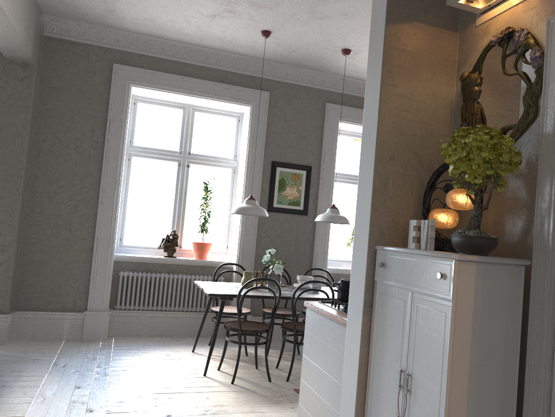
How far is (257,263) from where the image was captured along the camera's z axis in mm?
5723

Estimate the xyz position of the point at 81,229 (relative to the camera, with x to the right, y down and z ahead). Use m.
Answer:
(-2.30, 0.23, 5.09)

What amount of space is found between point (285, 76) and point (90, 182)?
2.57 m

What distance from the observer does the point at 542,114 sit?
1982 mm

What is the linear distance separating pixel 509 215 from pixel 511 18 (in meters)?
0.94

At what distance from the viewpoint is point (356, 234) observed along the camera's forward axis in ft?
8.47

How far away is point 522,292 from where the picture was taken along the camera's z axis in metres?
1.95

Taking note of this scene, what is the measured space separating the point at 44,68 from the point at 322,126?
3.15m

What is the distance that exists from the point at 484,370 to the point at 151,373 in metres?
3.13

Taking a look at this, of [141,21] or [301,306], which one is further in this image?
[301,306]

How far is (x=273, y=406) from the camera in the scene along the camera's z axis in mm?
3621

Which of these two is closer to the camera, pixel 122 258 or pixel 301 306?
pixel 122 258

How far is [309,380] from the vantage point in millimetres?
3140

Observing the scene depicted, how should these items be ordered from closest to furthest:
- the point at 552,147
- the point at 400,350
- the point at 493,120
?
1. the point at 552,147
2. the point at 400,350
3. the point at 493,120

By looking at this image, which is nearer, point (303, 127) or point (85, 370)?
point (85, 370)

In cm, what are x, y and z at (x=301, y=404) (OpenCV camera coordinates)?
(2, 131, 323)

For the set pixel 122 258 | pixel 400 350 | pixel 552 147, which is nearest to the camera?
pixel 552 147

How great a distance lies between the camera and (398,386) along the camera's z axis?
2118mm

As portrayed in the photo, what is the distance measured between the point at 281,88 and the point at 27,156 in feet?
9.45

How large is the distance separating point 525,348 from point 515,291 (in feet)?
0.90

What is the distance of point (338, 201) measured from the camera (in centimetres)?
1042

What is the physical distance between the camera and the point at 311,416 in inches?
120

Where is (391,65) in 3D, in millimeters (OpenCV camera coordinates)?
(486, -744, 2511)
